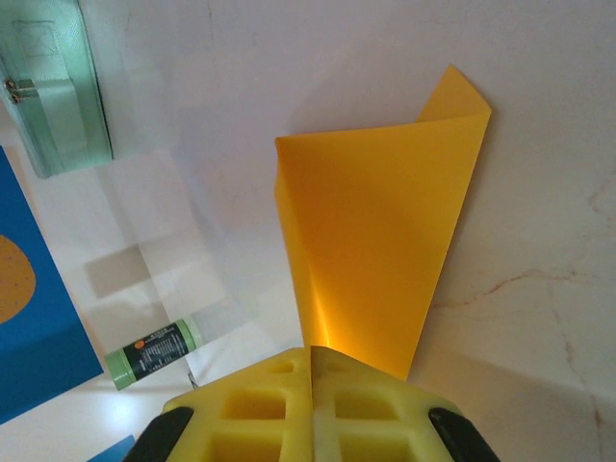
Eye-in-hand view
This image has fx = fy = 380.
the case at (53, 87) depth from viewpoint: 39.0cm
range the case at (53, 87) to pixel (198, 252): 24.8cm
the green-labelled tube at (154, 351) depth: 49.5cm
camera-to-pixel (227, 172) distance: 20.8cm
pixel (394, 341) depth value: 12.6cm
